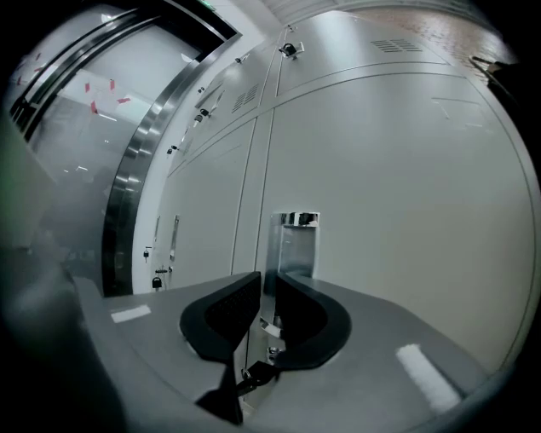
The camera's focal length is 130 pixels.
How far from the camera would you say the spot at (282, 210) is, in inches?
4.2 inches
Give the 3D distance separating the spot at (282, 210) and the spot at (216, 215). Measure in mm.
98 millimeters
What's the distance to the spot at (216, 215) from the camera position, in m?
0.162 meters
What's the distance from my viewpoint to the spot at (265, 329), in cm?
9.7 centimeters
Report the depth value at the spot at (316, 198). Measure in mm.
91 millimeters
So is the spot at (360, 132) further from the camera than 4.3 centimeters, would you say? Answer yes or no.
yes
